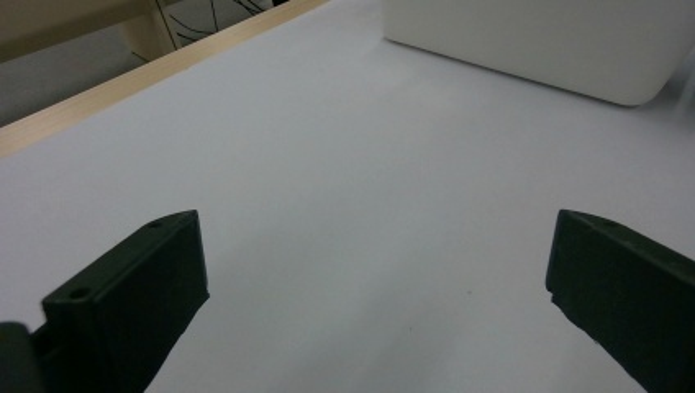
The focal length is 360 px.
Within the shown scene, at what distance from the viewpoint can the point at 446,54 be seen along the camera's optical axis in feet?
1.193

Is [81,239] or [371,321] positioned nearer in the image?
[371,321]

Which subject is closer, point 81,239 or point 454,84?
point 81,239

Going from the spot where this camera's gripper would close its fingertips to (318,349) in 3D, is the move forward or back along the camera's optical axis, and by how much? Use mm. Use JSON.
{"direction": "forward", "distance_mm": 67}

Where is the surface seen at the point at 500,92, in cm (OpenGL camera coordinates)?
(14.3, 9.8, -33.1)

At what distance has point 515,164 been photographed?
0.267 metres

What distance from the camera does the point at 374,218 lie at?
237 millimetres

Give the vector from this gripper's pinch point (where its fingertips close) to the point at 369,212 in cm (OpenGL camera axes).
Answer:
(0.5, -0.3, -12.7)

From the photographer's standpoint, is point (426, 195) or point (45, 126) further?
point (45, 126)

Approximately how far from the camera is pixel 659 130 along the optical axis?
0.285 m

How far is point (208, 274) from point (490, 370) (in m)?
0.162

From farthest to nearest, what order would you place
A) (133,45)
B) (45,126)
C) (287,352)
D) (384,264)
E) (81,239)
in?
1. (133,45)
2. (45,126)
3. (81,239)
4. (384,264)
5. (287,352)

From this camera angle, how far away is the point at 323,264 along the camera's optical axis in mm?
215

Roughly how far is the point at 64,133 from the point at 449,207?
0.334 m

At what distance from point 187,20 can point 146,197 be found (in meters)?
2.174

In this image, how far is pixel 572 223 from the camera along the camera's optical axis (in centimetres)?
8.7

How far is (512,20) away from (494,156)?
5.06 inches

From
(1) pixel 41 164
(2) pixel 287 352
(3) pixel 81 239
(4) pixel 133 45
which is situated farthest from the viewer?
(4) pixel 133 45

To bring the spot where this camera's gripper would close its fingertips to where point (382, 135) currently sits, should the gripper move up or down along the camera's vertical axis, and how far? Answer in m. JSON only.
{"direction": "up", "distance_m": 0.059}

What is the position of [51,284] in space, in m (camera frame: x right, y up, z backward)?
(-0.177, -0.052, -0.211)

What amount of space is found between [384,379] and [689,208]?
0.753ft

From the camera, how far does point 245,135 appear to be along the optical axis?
0.302m

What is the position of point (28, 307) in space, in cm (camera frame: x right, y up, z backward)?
(-18.2, -6.3, -20.1)

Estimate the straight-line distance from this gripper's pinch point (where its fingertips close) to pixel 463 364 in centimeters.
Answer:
10.7

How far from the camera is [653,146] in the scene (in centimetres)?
27.2

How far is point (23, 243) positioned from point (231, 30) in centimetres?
37.0

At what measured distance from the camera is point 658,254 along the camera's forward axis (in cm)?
7.0
